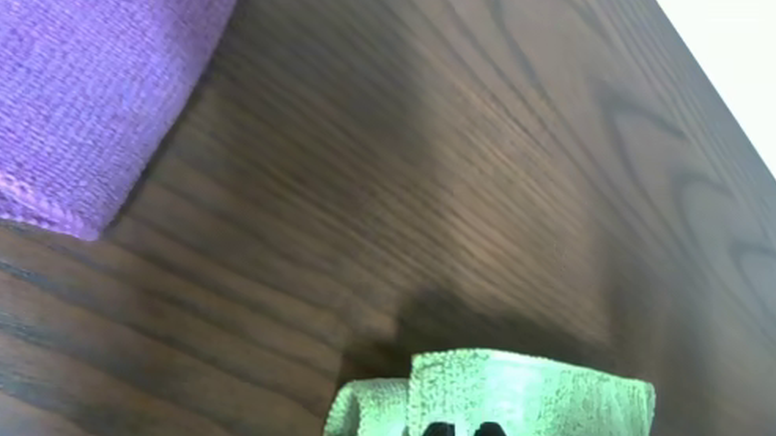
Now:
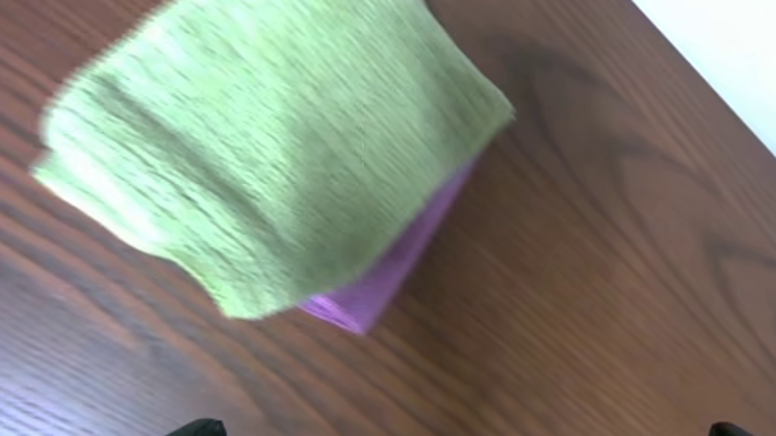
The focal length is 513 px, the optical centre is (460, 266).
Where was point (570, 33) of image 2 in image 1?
out of view
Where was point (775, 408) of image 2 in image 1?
[676, 283]
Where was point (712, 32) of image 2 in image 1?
out of view
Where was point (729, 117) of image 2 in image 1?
out of view
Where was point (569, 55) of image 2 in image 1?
out of view
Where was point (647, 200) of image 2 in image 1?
[531, 36]
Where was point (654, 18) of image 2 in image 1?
out of view
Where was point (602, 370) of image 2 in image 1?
[504, 263]
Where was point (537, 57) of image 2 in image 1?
out of view
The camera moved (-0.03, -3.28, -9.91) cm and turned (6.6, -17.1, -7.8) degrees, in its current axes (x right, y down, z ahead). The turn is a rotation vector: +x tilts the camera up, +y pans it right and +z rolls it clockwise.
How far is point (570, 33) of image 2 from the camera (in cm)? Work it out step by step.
In image 1: out of view, so can't triangulate
Depth by eye ≈ 33.1 cm
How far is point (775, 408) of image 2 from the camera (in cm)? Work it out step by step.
In image 1: (676, 283)
Lens distortion: small
With the camera's turn undone = (676, 283) rotated by (-6.6, 17.1, 7.8) degrees = (884, 400)
Parallax in x = 884 - 775 = 109 px
Pixels from centre = 884 - 460 = 424 px
Depth = (focal length × move right - pixels from centre × move ahead) / parallax = (513 × (-0.03) - 424 × (-9.91)) / 109 = (-15.39 - (-4201.84)) / 109 = 4186.45 / 109 = 38.4 cm
